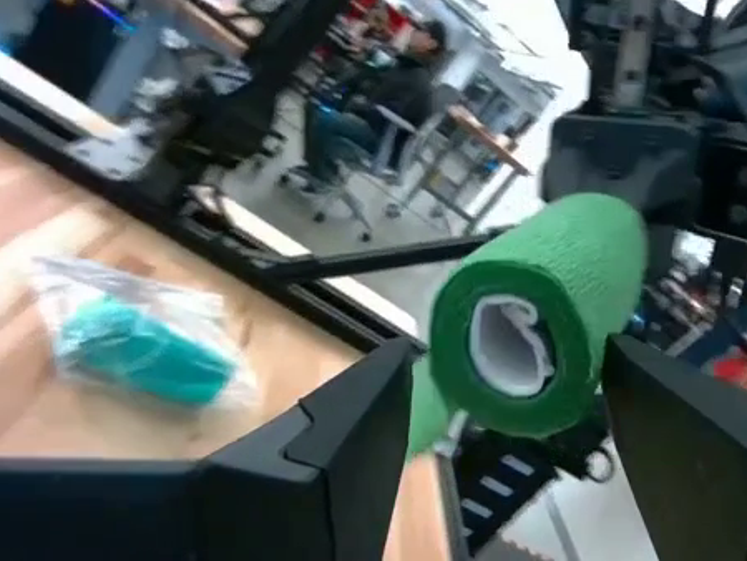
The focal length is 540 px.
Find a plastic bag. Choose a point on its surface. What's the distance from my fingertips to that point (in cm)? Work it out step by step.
Where the fingertips would meet: pixel (501, 360), depth ≈ 11.0 cm
Plastic bag: pixel (136, 327), depth ≈ 34.2 cm
Ahead = object depth - fingertip depth = 34.2 - 11.0 = 23.2 cm
Right of the fingertips ≈ -21.1 cm
Down from the fingertips ≈ 2.0 cm
Total distance = sqrt(ahead^2 + right^2 + down^2) = sqrt(23.2^2 + (-21.1)^2 + 2.0^2) = 31.4 cm
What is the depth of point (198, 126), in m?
0.505
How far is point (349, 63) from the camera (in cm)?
276.2
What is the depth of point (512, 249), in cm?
10.7
